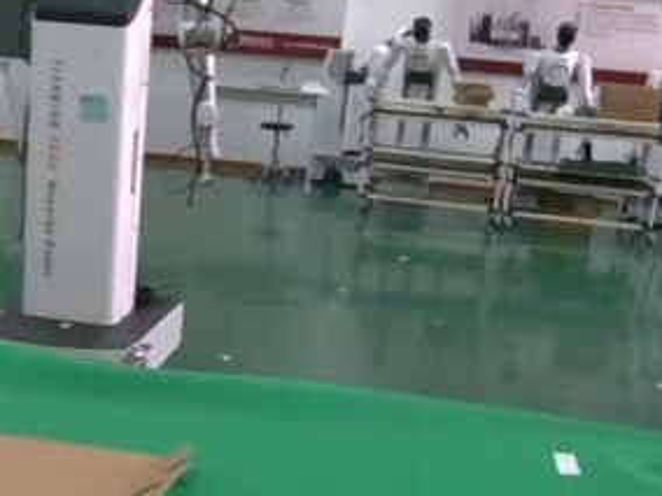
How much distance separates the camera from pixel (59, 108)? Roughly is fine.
The depth is 2.50 metres.
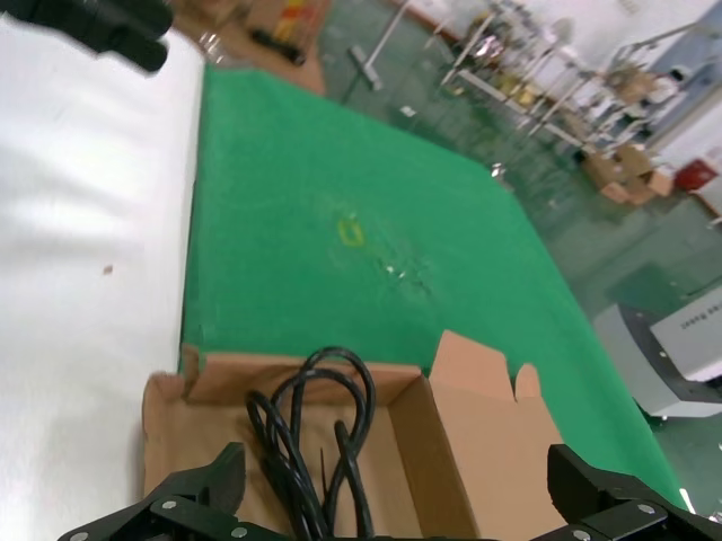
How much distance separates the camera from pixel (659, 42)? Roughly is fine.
The depth is 4.71 metres.
